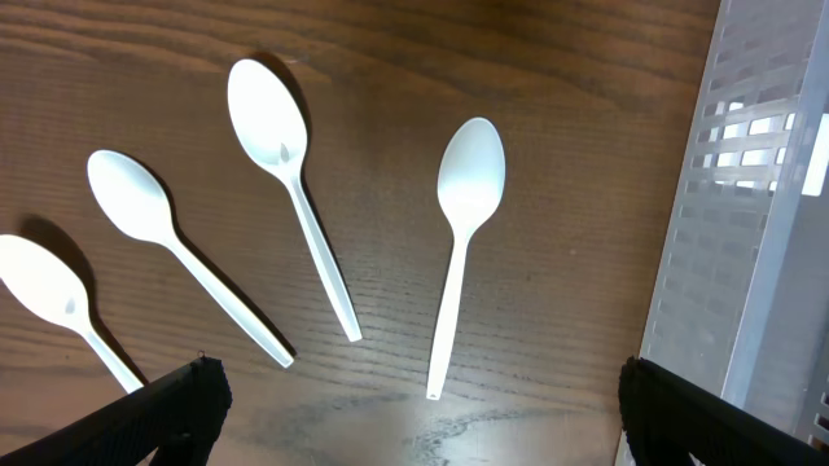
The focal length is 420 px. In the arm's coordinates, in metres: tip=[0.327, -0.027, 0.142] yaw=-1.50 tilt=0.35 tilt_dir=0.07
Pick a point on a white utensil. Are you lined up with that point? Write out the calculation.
White utensil: pixel (268, 123)
Going straight down, the gripper lands at: (416, 263)
Gap right in the picture ≈ -0.083 m
Gap up in the picture ≈ 0.079 m
Picture right, in the arm's axes = (cos(yaw), sin(yaw)) = (cos(-1.50), sin(-1.50)) = (0.071, -0.997)
Picture up, in the arm's axes = (-sin(yaw), cos(yaw)) = (0.997, 0.071)
Move = gap right × picture right + gap up × picture up = -0.083 × (0.071, -0.997) + 0.079 × (0.997, 0.071) = (0.073, 0.088) m
New position = tip + move = (0.327, -0.027) + (0.073, 0.088) = (0.400, 0.061) m
Distance to move = √(0.073² + 0.088²) = 0.114 m
Lined up (within 0.02 m)? 0.114 ≥ 0.02, so no
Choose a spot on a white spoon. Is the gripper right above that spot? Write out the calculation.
White spoon: pixel (127, 192)
Going straight down, the gripper lands at: (416, 263)
Gap right in the picture ≈ -0.169 m
Gap up in the picture ≈ 0.041 m
Picture right, in the arm's axes = (cos(yaw), sin(yaw)) = (cos(-1.50), sin(-1.50)) = (0.071, -0.997)
Picture up, in the arm's axes = (-sin(yaw), cos(yaw)) = (0.997, 0.071)
Move = gap right × picture right + gap up × picture up = -0.169 × (0.071, -0.997) + 0.041 × (0.997, 0.071) = (0.029, 0.171) m
New position = tip + move = (0.327, -0.027) + (0.029, 0.171) = (0.356, 0.144) m
Distance to move = √(0.029² + 0.171²) = 0.173 m
Lined up (within 0.02 m)? 0.173 ≥ 0.02, so no
